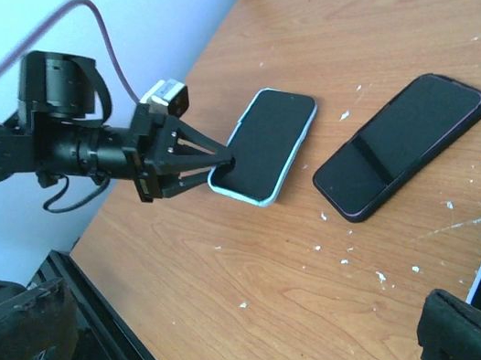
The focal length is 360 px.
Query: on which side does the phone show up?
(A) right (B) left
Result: (A) right
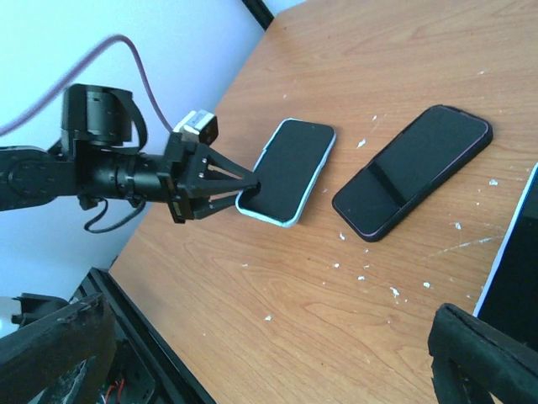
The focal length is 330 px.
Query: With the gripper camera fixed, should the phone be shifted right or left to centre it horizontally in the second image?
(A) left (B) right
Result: (A) left
